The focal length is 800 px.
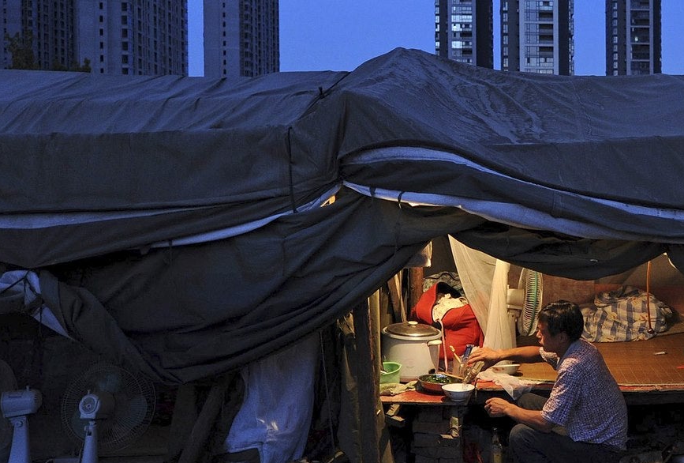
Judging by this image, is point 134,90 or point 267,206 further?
point 134,90

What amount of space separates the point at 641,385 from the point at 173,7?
149 feet

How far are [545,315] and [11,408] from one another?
357 cm

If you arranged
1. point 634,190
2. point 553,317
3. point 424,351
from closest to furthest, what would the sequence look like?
point 634,190
point 553,317
point 424,351

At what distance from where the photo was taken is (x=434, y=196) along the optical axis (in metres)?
4.58

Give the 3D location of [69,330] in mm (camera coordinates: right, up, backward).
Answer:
(-1612, -578, -4911)

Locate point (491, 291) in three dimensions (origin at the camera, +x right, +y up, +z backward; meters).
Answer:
(1.35, -0.53, -7.22)

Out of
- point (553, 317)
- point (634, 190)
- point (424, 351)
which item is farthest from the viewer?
point (424, 351)

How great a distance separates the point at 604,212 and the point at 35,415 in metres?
4.20

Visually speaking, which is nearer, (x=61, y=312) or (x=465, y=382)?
(x=61, y=312)

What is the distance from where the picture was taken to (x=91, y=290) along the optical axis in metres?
5.07

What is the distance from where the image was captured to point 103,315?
483cm

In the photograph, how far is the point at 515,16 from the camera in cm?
3302

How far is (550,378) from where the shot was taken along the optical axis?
6.56 m

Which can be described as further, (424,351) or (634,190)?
(424,351)

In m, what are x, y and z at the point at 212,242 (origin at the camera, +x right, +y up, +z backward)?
(-0.78, -0.06, -4.92)

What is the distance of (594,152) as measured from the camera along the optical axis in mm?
4643

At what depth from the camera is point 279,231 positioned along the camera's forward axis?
15.7 ft

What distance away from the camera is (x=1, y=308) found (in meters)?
5.02

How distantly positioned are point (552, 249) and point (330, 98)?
161 cm

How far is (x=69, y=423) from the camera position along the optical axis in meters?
5.33

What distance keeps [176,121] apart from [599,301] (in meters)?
5.12

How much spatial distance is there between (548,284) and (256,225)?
477 centimetres
